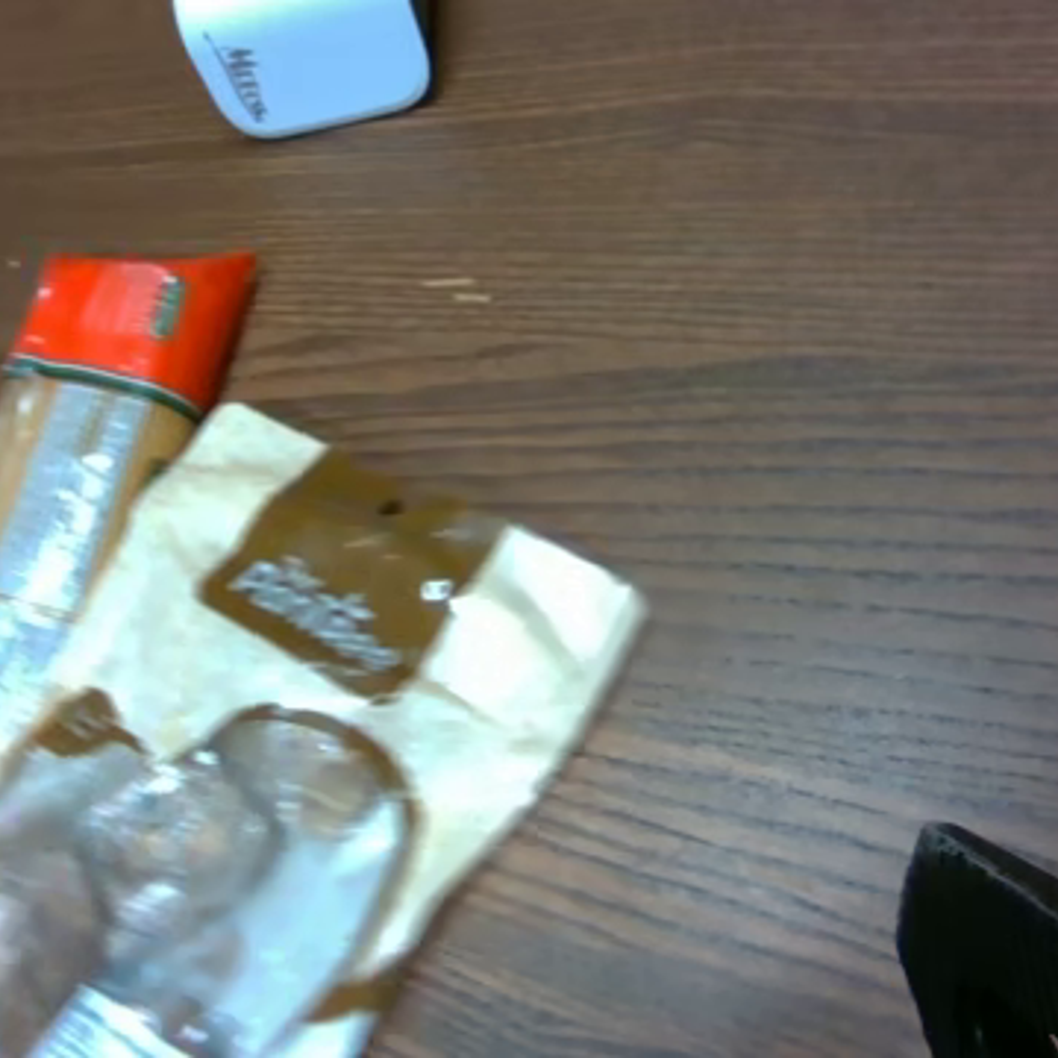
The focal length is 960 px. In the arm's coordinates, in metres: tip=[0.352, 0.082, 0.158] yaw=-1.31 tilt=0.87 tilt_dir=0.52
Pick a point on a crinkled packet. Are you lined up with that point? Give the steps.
Crinkled packet: pixel (348, 648)
Going straight down, the gripper lands at: (630, 907)
Gap right in the image: about -0.071 m
Gap up in the image: about 0.069 m
Image right, in the arm's axes = (cos(yaw), sin(yaw)) = (cos(-1.31), sin(-1.31)) = (0.258, -0.966)
Image up, in the arm's axes = (-sin(yaw), cos(yaw)) = (0.966, 0.258)
Move = gap right * image right + gap up * image up = -0.071 * (0.258, -0.966) + 0.069 * (0.966, 0.258) = (0.048, 0.086) m
Target = tip + move = (0.352, 0.082) + (0.048, 0.086) = (0.400, 0.168) m
Length of the move = sqrt(0.048^2 + 0.086^2) = 0.098 m
Lined up (within 0.02 m)? 0.098 >= 0.02, so no
